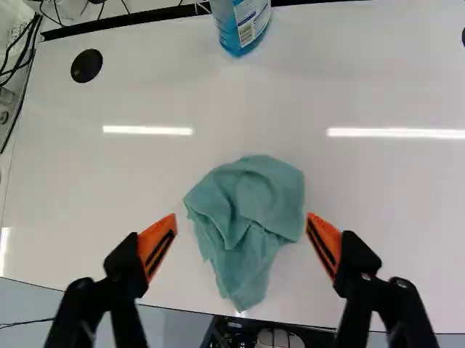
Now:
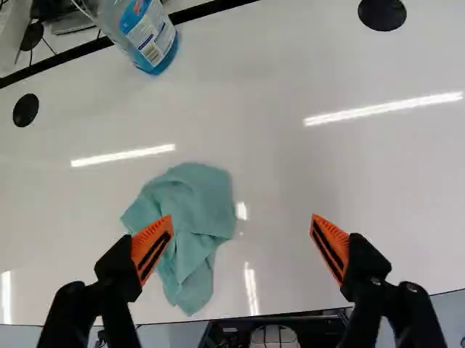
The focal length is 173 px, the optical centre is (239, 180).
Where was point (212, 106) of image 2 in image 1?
[295, 101]
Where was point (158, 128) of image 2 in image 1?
[233, 113]
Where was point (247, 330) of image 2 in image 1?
[252, 329]
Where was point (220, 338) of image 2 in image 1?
[224, 331]
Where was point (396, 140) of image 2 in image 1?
out of view
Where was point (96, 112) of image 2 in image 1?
[168, 83]
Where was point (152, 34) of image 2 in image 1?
[255, 11]
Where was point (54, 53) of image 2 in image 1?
[127, 11]
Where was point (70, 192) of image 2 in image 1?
[128, 160]
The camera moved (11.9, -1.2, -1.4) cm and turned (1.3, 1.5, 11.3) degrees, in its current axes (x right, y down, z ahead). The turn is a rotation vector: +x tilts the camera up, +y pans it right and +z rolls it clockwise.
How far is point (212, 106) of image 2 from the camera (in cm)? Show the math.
Same point in image 1: (295, 101)
Lens distortion: small
With the camera's turn undone = (295, 101) rotated by (-1.3, -1.5, -11.3) degrees = (274, 97)
Disparity in x = 274 - 212 = 62 px
Pixels from centre = 274 - 239 = 35 px
Depth = (focal length * move right - pixels from centre * move ahead) / disparity = (173 * 11.9 - 35 * (-1.4)) / 62 = (2058.7 - (-49)) / 62 = 2107.7 / 62 = 34.0 cm
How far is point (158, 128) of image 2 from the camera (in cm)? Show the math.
Same point in image 1: (233, 113)
Lens distortion: small
With the camera's turn undone = (233, 113) rotated by (-1.3, -1.5, -11.3) degrees = (216, 120)
Disparity in x = 216 - 158 = 58 px
Pixels from centre = 216 - 239 = -23 px
Depth = (focal length * move right - pixels from centre * move ahead) / disparity = (173 * 11.9 - (-23) * (-1.4)) / 58 = (2058.7 - 32.2) / 58 = 2026.5 / 58 = 34.9 cm
